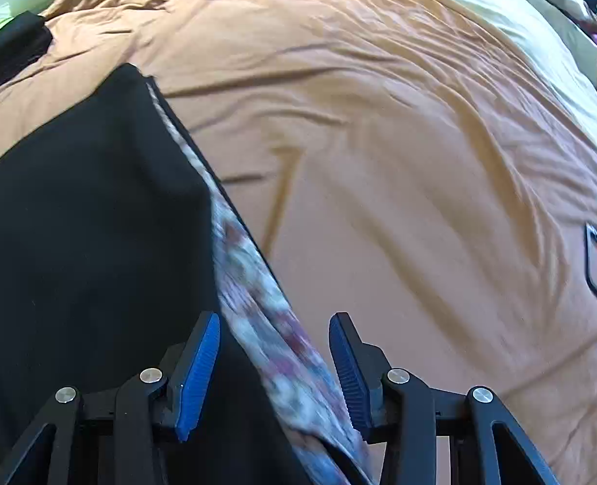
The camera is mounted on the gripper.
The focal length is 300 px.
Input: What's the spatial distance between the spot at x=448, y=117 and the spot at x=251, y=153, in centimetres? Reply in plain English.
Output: Roughly 18.8 cm.
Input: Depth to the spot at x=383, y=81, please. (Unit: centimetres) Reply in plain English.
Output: 26.5 cm, roughly.
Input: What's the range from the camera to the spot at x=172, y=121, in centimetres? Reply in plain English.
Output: Approximately 20.7 cm.
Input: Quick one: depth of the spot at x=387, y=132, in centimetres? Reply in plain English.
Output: That's 23.8 cm.
